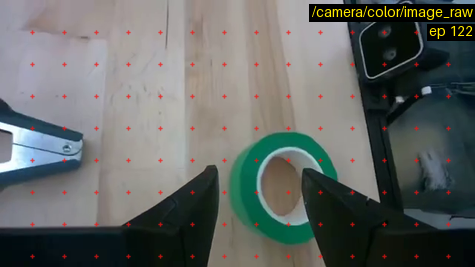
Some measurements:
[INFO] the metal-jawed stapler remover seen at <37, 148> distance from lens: 0.14m
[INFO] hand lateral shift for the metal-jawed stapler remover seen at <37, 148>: 0.13m left
